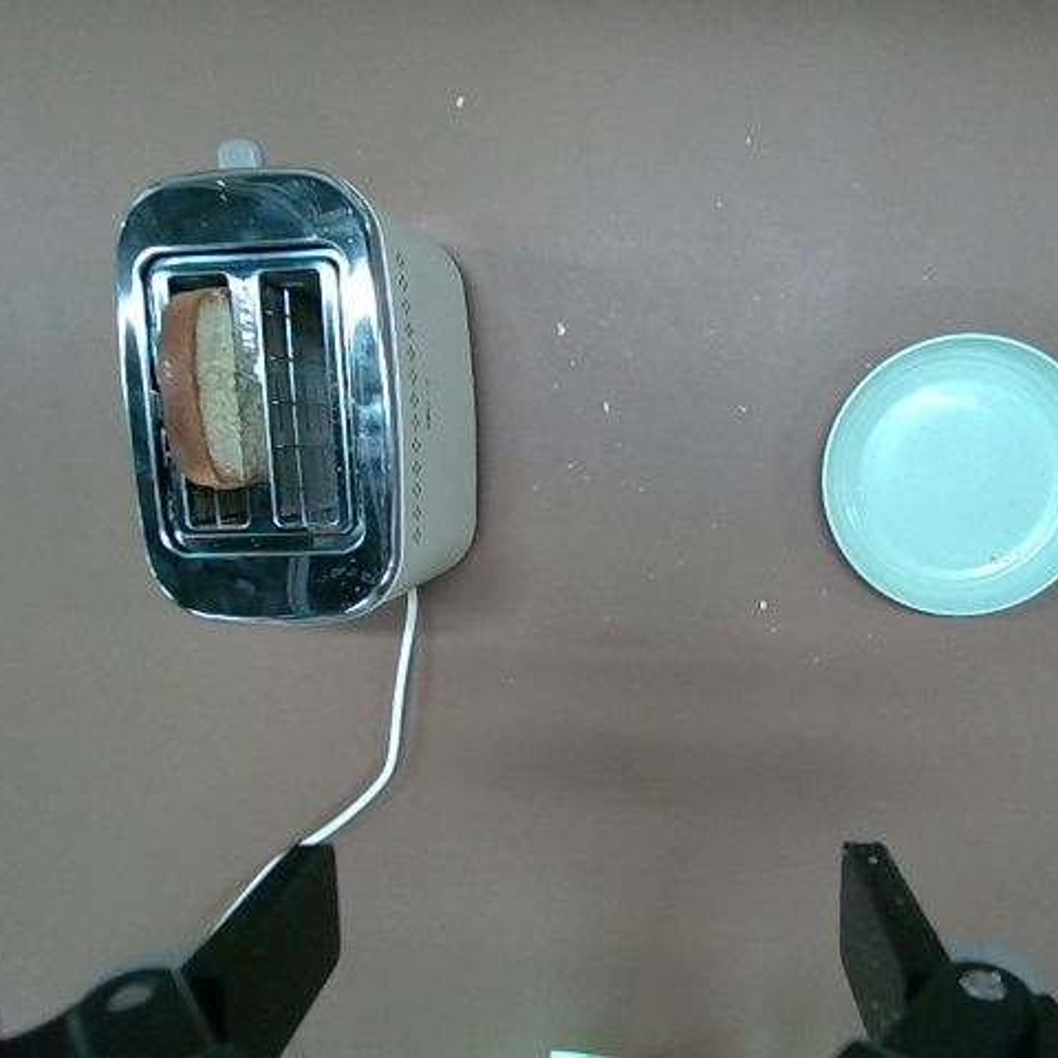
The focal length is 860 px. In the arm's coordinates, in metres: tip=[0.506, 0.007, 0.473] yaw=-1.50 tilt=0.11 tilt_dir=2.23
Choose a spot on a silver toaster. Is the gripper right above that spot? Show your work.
Silver toaster: pixel (347, 303)
Spot straight below the gripper: (690, 526)
Gap right in the image: about -0.173 m
Gap up in the image: about 0.146 m
Image right, in the arm's axes = (cos(yaw), sin(yaw)) = (cos(-1.50), sin(-1.50)) = (0.071, -0.997)
Image up, in the arm's axes = (-sin(yaw), cos(yaw)) = (0.997, 0.071)
Move = gap right * image right + gap up * image up = -0.173 * (0.071, -0.997) + 0.146 * (0.997, 0.071) = (0.133, 0.183) m
Target = tip + move = (0.506, 0.007) + (0.133, 0.183) = (0.639, 0.190) m
Distance to move = sqrt(0.133^2 + 0.183^2) = 0.226 m
Lined up (within 0.02 m)? 0.226 >= 0.02, so no
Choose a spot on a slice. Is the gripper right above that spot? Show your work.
Slice: pixel (210, 386)
Spot straight below the gripper: (690, 526)
Gap right in the image: about -0.232 m
Gap up in the image: about 0.102 m
Image right, in the arm's axes = (cos(yaw), sin(yaw)) = (cos(-1.50), sin(-1.50)) = (0.071, -0.997)
Image up, in the arm's axes = (-sin(yaw), cos(yaw)) = (0.997, 0.071)
Move = gap right * image right + gap up * image up = -0.232 * (0.071, -0.997) + 0.102 * (0.997, 0.071) = (0.085, 0.239) m
Target = tip + move = (0.506, 0.007) + (0.085, 0.239) = (0.591, 0.246) m
Distance to move = sqrt(0.085^2 + 0.239^2) = 0.254 m
Lined up (within 0.02 m)? 0.254 >= 0.02, so no
